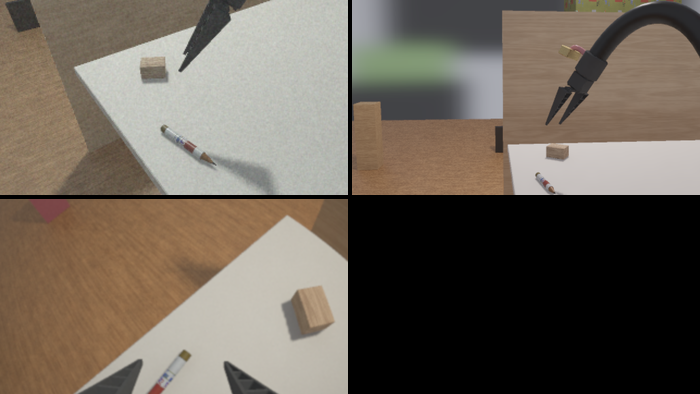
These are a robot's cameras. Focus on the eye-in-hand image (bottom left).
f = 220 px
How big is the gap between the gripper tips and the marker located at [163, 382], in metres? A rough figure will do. 0.15 metres away.
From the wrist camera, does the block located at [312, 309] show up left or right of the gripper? Pretty sure it's right.
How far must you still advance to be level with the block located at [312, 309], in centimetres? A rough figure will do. About 13 centimetres.
